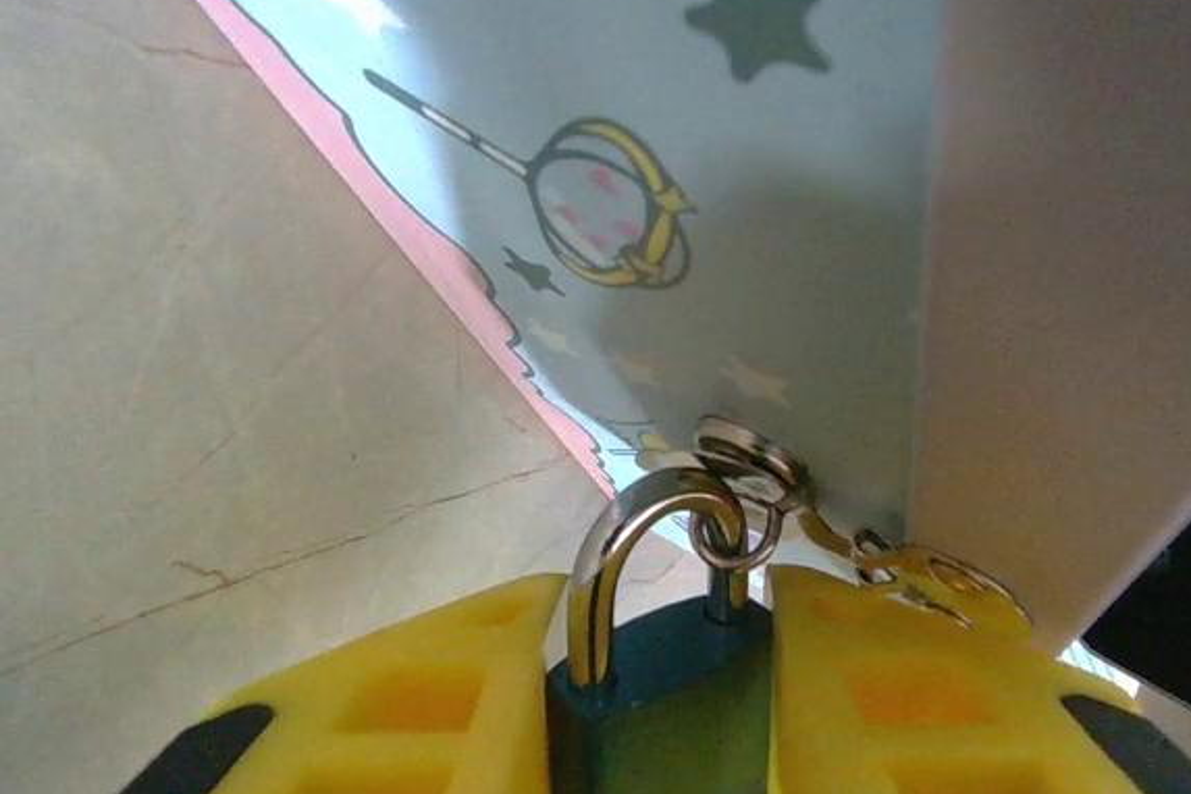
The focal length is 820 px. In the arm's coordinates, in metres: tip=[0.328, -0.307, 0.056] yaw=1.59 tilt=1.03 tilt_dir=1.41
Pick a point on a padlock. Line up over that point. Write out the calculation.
Padlock: at (657, 705)
Where the gripper would land: (428, 491)
Offset right in the picture ≈ -0.014 m (measured parallel to the ground, though from here the point appears right of the landing spot)
Offset up in the picture ≈ 0.008 m (measured parallel to the ground, though from here the point appears below the landing spot)
Picture right, in the arm's axes = (cos(yaw), sin(yaw)) = (cos(1.59), sin(1.59)) = (-0.019, 1.000)
Picture up, in the arm's axes = (-sin(yaw), cos(yaw)) = (-1.000, -0.019)
Move = offset right × picture right + offset up × picture up = -0.014 × (-0.019, 1.000) + 0.008 × (-1.000, -0.019) = (-0.008, -0.014) m
New position = tip + move = (0.328, -0.307) + (-0.008, -0.014) = (0.320, -0.321) m
Distance to move = √((-0.008)² + (-0.014)²) = 0.016 m
Lined up before the move (within 0.02 m)? 0.016 < 0.02, so yes
